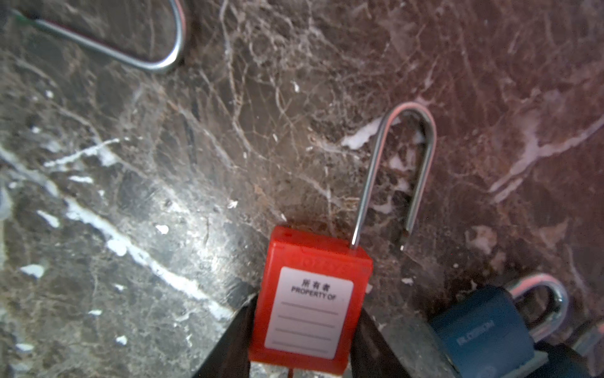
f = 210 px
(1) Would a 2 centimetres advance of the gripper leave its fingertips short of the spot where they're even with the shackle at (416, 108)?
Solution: yes
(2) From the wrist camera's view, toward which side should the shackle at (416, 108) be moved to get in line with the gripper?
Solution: left
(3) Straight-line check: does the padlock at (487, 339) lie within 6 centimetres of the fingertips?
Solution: no
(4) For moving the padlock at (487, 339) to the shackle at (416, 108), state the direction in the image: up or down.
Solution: up
